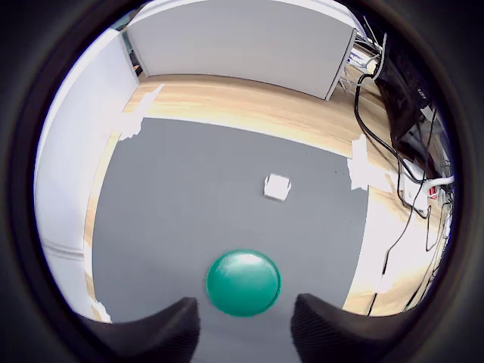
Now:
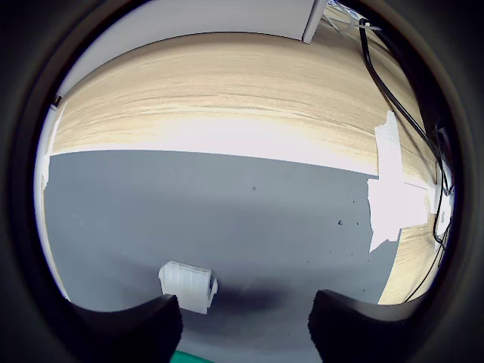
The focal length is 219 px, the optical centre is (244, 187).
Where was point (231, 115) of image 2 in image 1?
[296, 128]
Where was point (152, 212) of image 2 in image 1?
[263, 156]
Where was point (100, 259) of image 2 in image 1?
[215, 180]
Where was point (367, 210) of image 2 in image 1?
[347, 170]
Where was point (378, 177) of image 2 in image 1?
[352, 158]
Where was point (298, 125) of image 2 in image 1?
[320, 136]
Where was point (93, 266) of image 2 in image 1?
[203, 186]
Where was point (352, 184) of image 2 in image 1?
[340, 159]
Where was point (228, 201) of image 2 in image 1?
[295, 156]
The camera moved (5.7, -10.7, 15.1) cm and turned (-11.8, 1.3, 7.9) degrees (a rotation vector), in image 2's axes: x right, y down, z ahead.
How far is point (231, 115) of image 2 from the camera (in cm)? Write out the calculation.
In image 1: (296, 128)
Lens distortion: too large to triangulate
Depth ≈ 10.6 cm
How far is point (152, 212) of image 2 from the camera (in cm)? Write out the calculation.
In image 1: (263, 156)
Lens distortion: too large to triangulate
Depth ≈ 10.3 cm
